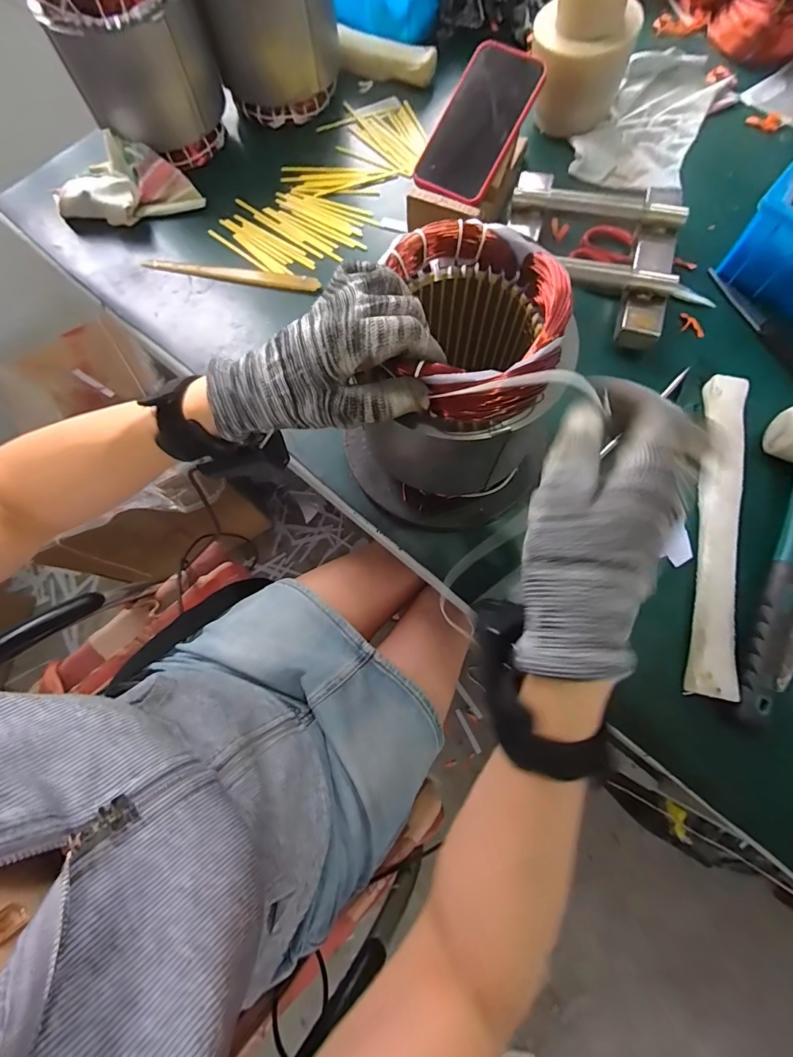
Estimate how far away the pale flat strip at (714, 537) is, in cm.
36.9
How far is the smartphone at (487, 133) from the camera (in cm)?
44.8
